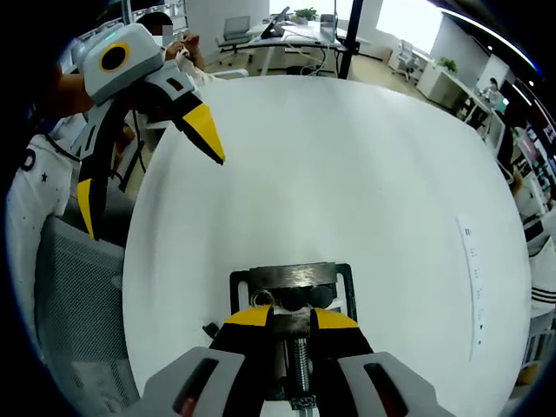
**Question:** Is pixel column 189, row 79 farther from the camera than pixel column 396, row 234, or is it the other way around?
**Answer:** Pixel column 396, row 234

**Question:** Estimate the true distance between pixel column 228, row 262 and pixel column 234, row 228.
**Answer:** 4.3 cm

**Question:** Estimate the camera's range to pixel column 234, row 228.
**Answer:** 22.4 cm

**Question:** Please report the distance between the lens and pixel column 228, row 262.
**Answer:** 20.7 cm

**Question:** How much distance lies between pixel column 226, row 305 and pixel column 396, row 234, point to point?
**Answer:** 24.1 cm

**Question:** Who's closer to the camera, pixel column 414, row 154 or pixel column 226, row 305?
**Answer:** Pixel column 226, row 305

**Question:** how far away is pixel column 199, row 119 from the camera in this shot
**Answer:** 10.7 cm

